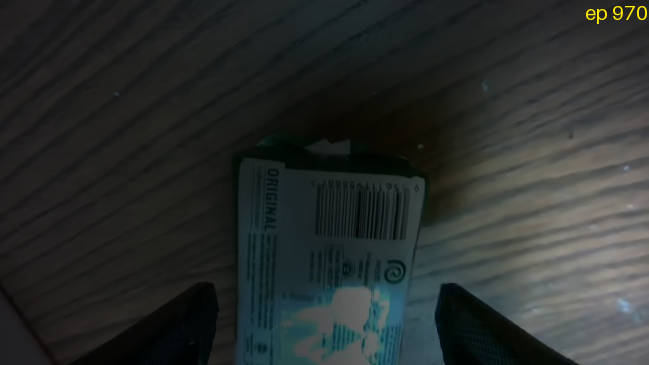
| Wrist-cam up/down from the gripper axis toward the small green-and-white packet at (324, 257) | Up |
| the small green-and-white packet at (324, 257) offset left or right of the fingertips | Right 0.001 metres |
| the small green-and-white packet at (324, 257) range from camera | 0.088 metres |
